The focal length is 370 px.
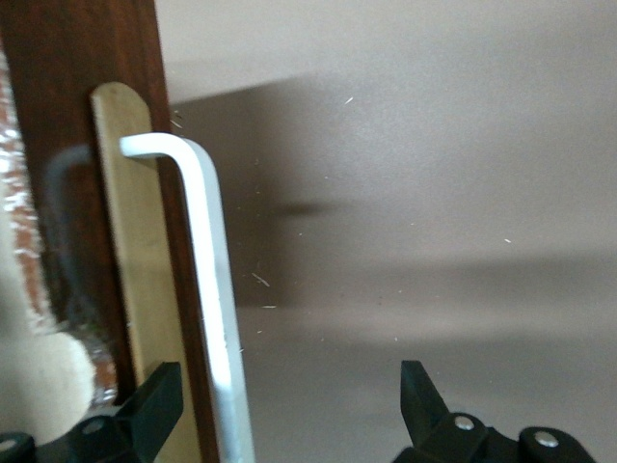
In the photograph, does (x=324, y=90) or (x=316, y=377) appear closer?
(x=324, y=90)

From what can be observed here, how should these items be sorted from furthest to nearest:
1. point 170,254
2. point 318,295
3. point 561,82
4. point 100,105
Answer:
point 318,295 > point 561,82 > point 170,254 > point 100,105

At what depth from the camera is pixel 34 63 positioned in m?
0.118

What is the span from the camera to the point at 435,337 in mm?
270

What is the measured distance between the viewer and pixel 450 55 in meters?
0.242

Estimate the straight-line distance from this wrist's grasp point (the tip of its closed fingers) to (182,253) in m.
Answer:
0.073

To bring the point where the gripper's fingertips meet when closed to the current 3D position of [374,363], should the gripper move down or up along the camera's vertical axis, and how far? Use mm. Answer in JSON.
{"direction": "down", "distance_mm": 35}

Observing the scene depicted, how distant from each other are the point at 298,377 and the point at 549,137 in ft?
0.818

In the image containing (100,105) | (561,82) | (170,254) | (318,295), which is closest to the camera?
(100,105)

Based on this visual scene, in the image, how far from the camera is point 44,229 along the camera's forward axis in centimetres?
11.4

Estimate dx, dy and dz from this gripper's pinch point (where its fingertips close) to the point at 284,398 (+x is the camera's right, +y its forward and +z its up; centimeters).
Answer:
(-1.2, 14.4, -7.3)

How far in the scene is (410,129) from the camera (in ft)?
0.837

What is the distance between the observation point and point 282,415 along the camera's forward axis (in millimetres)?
311

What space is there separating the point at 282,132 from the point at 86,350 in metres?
0.201

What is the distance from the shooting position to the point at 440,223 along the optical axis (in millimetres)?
259

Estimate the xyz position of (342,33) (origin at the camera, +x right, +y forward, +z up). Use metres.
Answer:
(0.022, 0.258, 0.140)

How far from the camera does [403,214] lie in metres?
0.264

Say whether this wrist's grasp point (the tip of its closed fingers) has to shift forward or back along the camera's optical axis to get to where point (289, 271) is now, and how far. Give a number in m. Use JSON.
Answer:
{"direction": "forward", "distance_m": 0.128}

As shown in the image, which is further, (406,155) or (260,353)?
(260,353)

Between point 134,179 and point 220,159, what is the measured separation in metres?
0.154

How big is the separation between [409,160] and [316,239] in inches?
3.46

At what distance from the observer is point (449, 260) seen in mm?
260

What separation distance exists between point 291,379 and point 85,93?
0.817ft

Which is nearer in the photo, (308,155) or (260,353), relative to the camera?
(308,155)

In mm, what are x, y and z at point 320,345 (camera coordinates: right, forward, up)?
(7, 294, -87)

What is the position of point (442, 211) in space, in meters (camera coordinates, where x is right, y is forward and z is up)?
(0.090, 0.257, 0.016)
